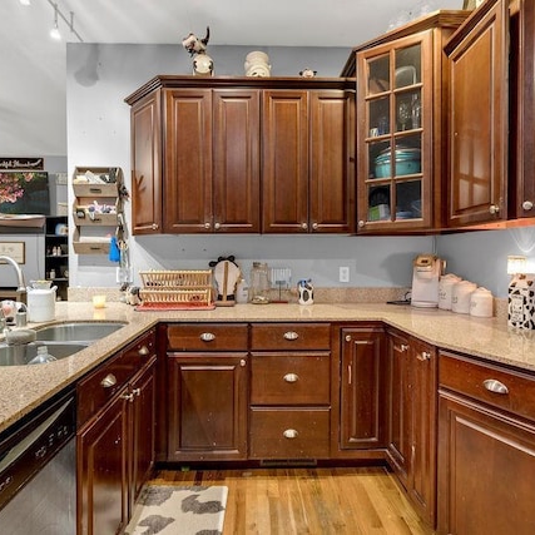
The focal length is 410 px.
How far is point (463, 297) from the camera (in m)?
2.452
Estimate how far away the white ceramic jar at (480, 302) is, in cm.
231.4
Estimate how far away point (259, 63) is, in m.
2.750
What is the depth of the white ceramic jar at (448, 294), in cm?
260.0
